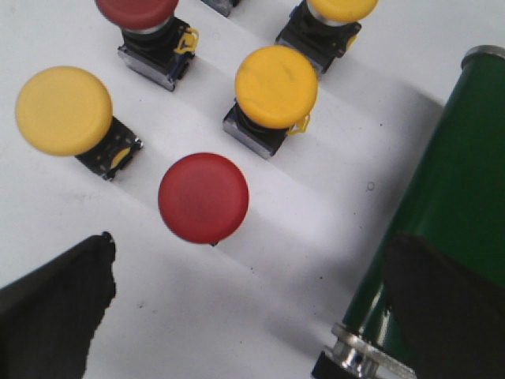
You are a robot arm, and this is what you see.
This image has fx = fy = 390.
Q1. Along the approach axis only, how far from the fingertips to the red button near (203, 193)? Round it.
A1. 2 inches forward.

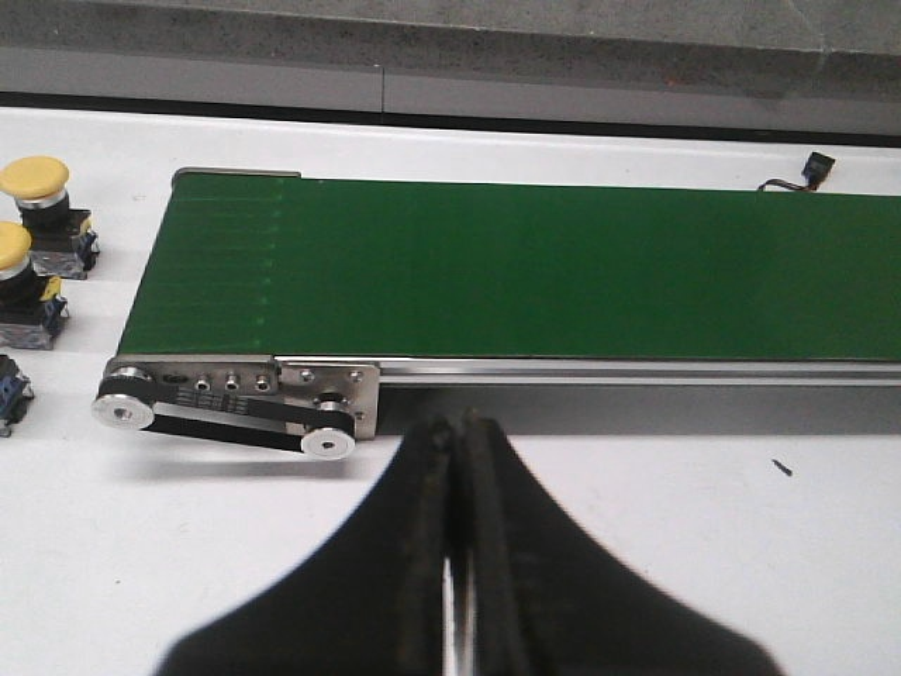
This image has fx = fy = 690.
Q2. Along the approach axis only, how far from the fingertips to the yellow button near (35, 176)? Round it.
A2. 13 inches forward.

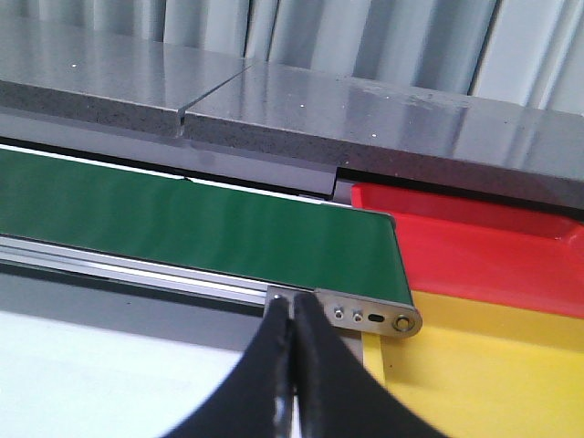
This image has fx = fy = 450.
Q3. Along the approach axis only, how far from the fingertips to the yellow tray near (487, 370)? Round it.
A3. 8 inches forward.

